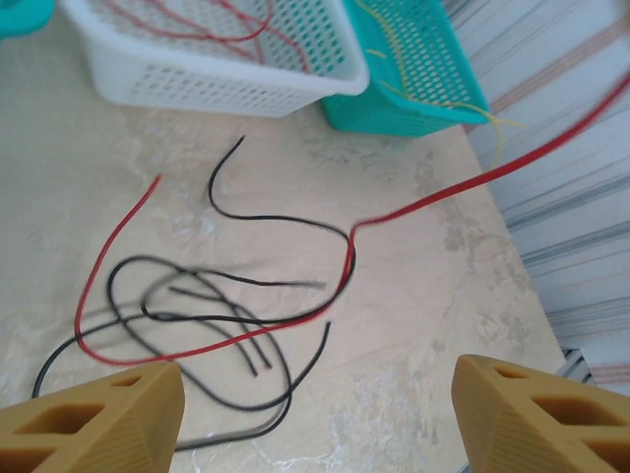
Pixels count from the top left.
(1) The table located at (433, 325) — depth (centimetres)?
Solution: 46.9 centimetres.
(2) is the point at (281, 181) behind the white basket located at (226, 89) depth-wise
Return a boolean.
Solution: True
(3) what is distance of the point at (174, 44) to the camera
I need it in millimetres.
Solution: 378 millimetres.
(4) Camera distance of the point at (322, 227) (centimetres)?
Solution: 41.7 centimetres.
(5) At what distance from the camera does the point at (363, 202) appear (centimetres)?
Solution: 47.5 centimetres.
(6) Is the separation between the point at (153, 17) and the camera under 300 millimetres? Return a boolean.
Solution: False
